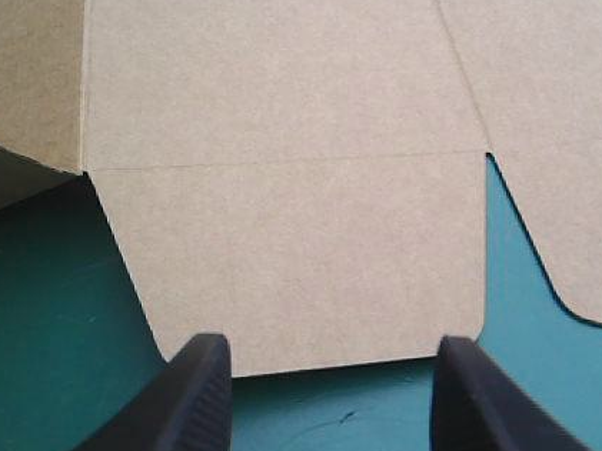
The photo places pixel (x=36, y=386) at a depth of 0.286 m.
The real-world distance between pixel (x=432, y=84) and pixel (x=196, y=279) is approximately 0.159 m.
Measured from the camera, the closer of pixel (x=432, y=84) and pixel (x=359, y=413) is pixel (x=359, y=413).
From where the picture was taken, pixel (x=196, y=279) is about 0.284 m away.
